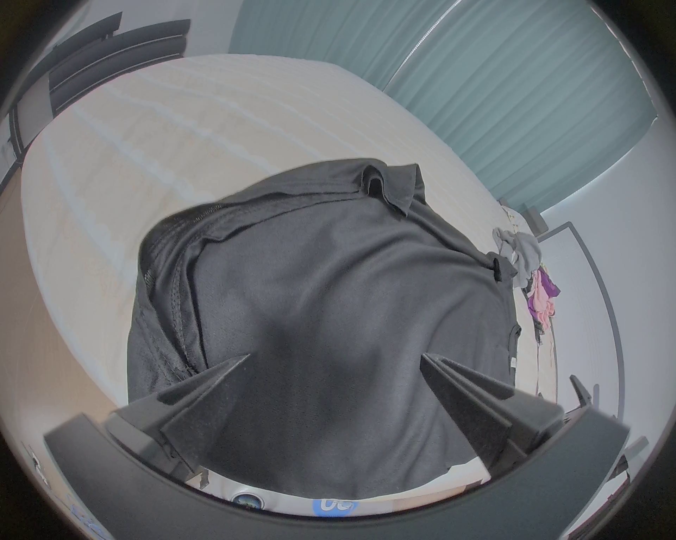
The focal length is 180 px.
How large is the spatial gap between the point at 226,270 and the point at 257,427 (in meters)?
0.101

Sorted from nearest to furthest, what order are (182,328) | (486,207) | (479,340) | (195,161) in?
(182,328)
(195,161)
(479,340)
(486,207)

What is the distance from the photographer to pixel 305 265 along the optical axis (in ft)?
0.455

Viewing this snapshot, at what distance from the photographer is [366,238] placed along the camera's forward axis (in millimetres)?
181

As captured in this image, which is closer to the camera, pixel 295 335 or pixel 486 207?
pixel 295 335

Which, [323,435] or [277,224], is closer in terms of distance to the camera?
[323,435]

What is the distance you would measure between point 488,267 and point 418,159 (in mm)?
306

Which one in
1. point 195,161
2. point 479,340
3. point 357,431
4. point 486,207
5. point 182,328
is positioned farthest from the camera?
point 486,207

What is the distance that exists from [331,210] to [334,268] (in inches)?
2.51

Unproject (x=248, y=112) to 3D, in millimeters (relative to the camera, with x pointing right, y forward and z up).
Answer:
(-125, 190, 222)

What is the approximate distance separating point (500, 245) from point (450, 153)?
0.604 m

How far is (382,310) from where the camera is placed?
159 millimetres

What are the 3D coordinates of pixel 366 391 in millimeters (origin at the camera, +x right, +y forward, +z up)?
(22, 122, -92)

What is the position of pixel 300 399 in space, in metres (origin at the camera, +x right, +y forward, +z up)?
(-0.023, 0.100, -0.082)

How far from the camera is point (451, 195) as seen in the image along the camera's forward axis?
399 mm

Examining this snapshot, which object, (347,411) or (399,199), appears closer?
(347,411)

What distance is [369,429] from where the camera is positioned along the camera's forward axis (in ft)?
0.359

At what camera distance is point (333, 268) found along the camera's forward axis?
149 millimetres

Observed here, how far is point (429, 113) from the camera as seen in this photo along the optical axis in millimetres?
1013

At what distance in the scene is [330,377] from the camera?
114 millimetres

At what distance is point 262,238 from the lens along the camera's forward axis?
131 mm

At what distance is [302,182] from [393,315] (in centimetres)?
15.6

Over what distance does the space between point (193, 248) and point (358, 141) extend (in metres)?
0.308
